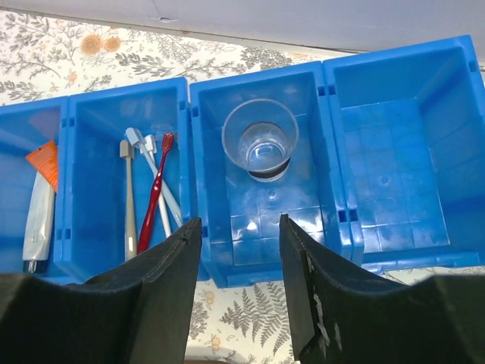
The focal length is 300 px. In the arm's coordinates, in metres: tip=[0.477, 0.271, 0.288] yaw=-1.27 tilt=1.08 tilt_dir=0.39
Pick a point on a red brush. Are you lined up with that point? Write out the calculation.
Red brush: at (147, 229)
Going straight down, the gripper lands at: (274, 238)
Offset right in the image ≈ -0.177 m
Offset up in the image ≈ 0.012 m
Image right, in the arm's axes = (cos(yaw), sin(yaw)) = (cos(-1.27), sin(-1.27)) = (0.296, -0.955)
Image up, in the arm's axes = (-sin(yaw), cos(yaw)) = (0.955, 0.296)
Move = offset right × image right + offset up × image up = -0.177 × (0.296, -0.955) + 0.012 × (0.955, 0.296) = (-0.041, 0.173) m
New position = tip + move = (0.477, 0.271) + (-0.041, 0.173) = (0.436, 0.444) m
Length of the move = √((-0.041)² + 0.173²) = 0.178 m
Lined up (within 0.02 m)? 0.178 ≥ 0.02, so no
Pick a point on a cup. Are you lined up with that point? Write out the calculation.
Cup: at (260, 130)
Going straight down, the gripper lands at: (274, 238)
Offset right in the image ≈ -0.013 m
Offset up in the image ≈ 0.135 m
Image right, in the arm's axes = (cos(yaw), sin(yaw)) = (cos(-1.27), sin(-1.27)) = (0.296, -0.955)
Image up, in the arm's axes = (-sin(yaw), cos(yaw)) = (0.955, 0.296)
Move = offset right × image right + offset up × image up = -0.013 × (0.296, -0.955) + 0.135 × (0.955, 0.296) = (0.125, 0.052) m
New position = tip + move = (0.477, 0.271) + (0.125, 0.052) = (0.602, 0.323) m
Length of the move = √(0.125² + 0.052²) = 0.135 m
Lined up (within 0.02 m)? 0.135 ≥ 0.02, so no
